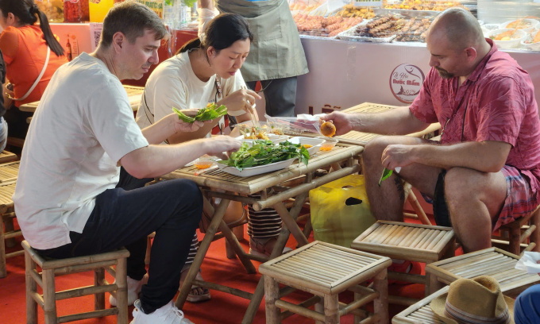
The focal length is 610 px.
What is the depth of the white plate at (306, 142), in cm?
317.0
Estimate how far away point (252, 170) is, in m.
2.76
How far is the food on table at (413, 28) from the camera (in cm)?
452.7
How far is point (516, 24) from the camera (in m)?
4.20
